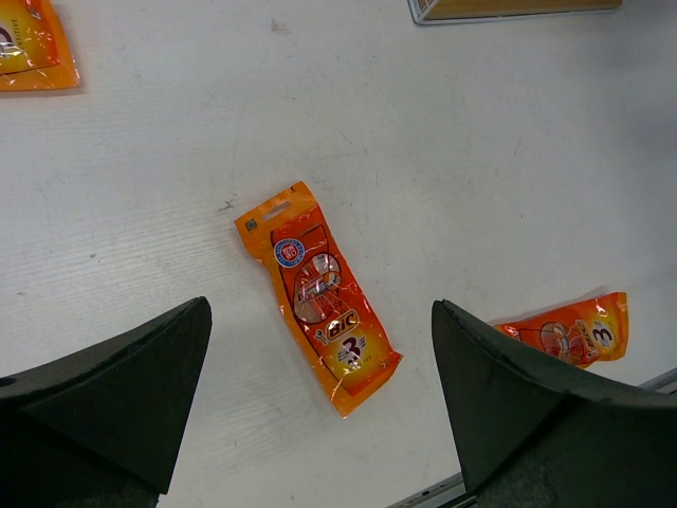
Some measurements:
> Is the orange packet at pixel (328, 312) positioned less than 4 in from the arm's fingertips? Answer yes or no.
no
